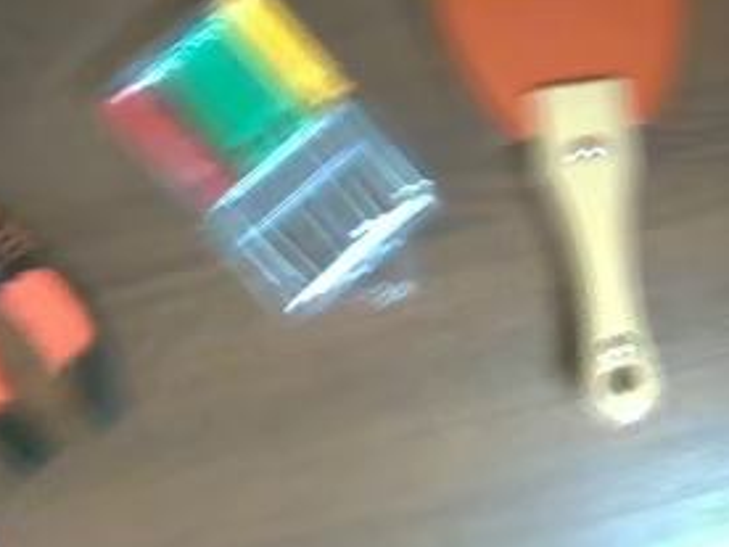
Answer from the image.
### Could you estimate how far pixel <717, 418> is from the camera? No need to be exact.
33 centimeters

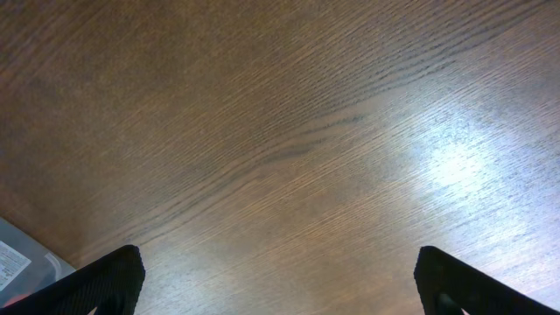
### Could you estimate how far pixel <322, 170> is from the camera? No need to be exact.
25 centimeters

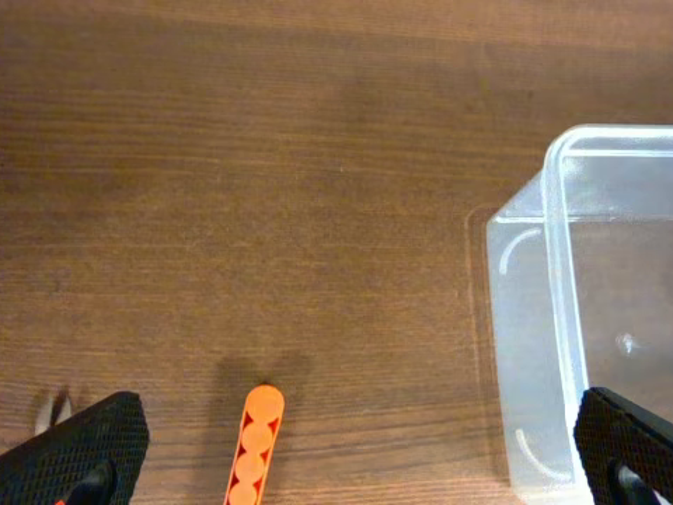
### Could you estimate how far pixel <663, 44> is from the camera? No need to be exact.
32 centimeters

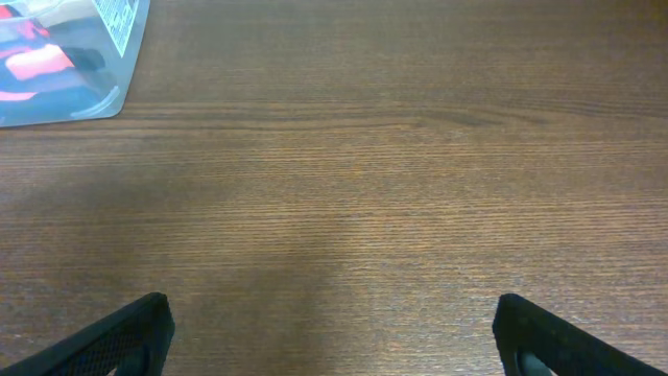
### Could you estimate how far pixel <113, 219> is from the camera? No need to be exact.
21 centimeters

